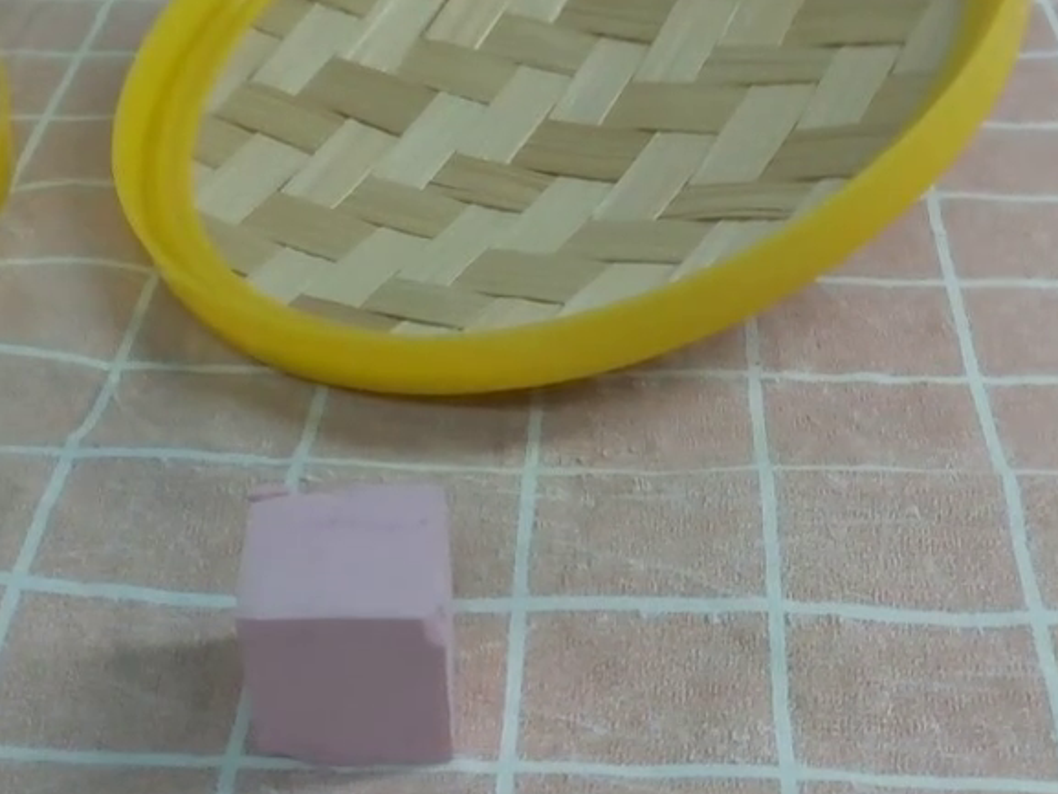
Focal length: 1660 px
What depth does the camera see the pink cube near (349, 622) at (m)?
Seen from the camera, the pink cube near (349, 622) lies at a depth of 0.266 m.
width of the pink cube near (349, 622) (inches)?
The pink cube near (349, 622) is roughly 1.4 in across.
